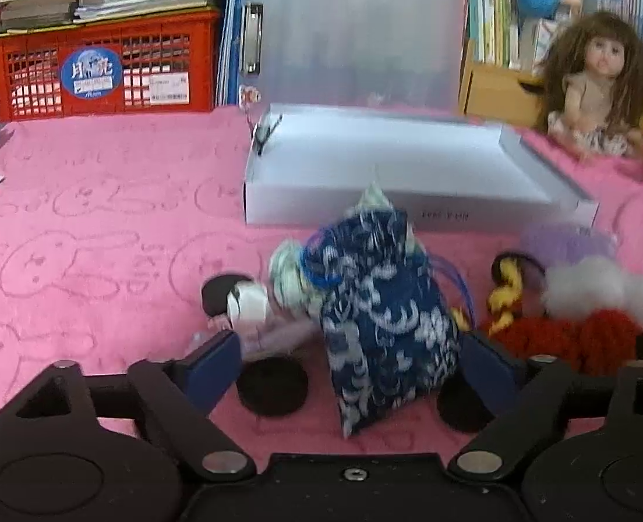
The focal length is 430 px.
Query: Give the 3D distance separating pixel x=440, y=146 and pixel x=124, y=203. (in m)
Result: 0.344 m
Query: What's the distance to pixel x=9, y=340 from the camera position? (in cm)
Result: 20.0 cm
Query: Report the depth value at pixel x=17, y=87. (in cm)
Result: 51.9 cm
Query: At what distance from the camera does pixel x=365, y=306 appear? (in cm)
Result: 18.4 cm
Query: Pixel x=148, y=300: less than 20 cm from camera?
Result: No
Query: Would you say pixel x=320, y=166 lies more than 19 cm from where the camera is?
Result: Yes
